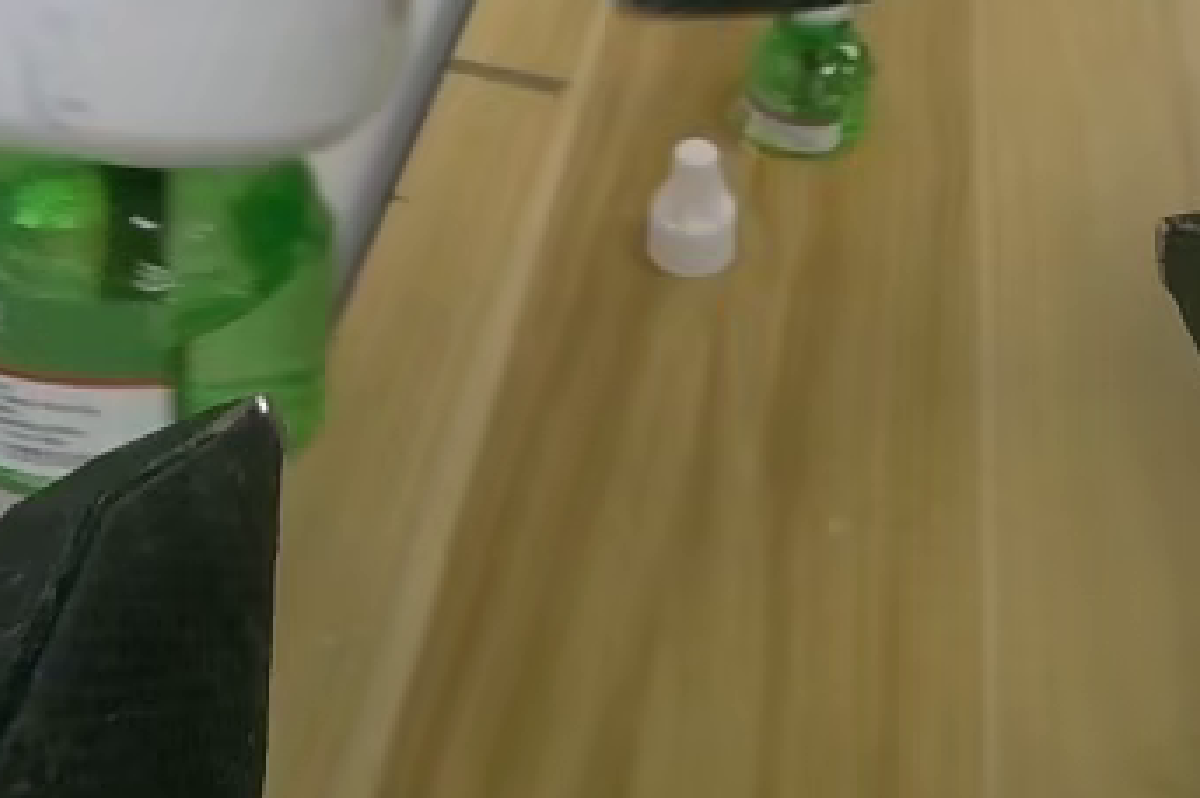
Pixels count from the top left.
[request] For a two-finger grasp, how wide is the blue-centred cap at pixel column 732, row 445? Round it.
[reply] I don't see a blue-centred cap.
